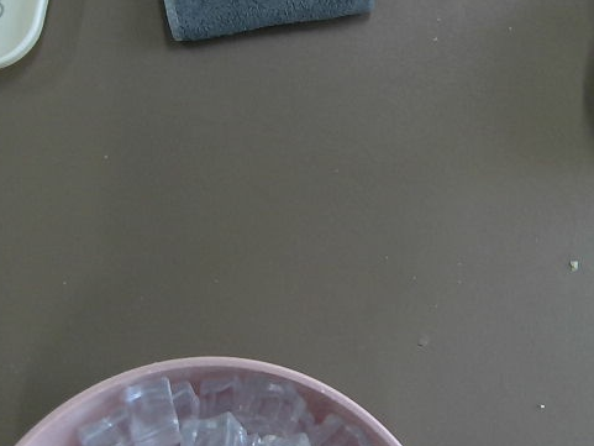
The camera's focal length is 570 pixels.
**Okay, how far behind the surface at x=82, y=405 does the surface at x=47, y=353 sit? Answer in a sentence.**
From the viewpoint, the surface at x=47, y=353 is farther than the surface at x=82, y=405 by approximately 9.7 cm.

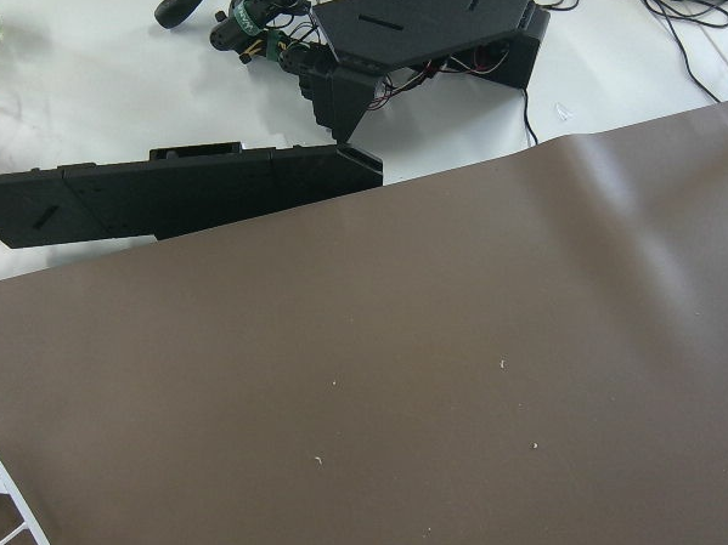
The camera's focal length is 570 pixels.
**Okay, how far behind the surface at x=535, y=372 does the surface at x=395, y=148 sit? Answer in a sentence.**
From the viewpoint, the surface at x=395, y=148 is farther than the surface at x=535, y=372 by approximately 22.5 cm.

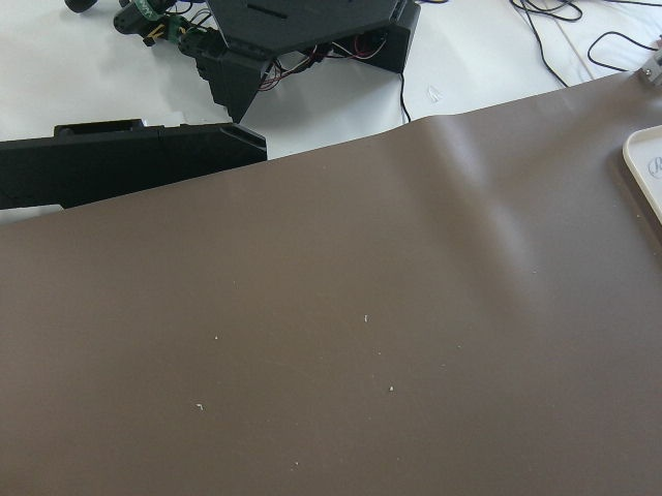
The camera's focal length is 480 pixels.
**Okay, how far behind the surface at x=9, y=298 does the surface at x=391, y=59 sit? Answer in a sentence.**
From the viewpoint, the surface at x=391, y=59 is farther than the surface at x=9, y=298 by approximately 25.0 cm.

